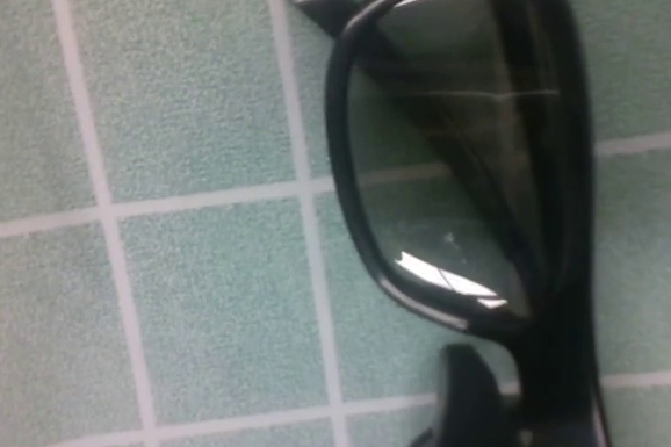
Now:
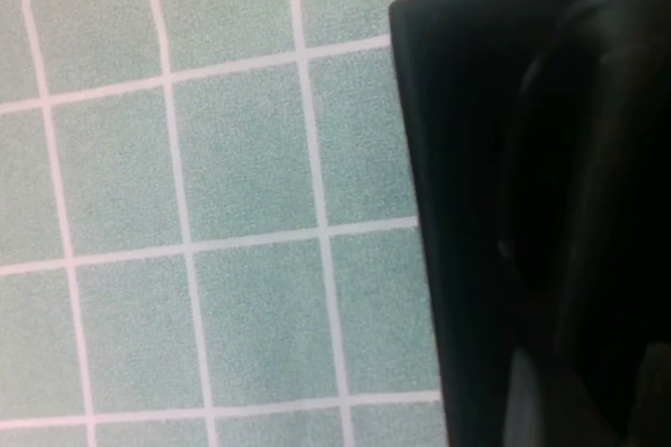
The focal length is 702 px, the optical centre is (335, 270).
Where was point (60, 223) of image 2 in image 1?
out of view
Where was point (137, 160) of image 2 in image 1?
out of view
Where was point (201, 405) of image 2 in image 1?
out of view
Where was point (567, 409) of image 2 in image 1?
on the gripper
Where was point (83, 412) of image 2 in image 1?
out of view
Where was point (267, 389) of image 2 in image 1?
out of view
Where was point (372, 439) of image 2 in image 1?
out of view
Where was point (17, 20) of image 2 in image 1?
out of view
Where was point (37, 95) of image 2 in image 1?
out of view
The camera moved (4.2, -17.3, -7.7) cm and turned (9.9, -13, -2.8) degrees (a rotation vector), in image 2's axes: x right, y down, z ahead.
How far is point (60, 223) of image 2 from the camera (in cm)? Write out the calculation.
In image 1: out of view, so can't triangulate
Depth ≈ 22.3 cm
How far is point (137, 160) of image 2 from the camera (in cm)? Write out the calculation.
In image 1: out of view, so can't triangulate
Depth ≈ 21.6 cm
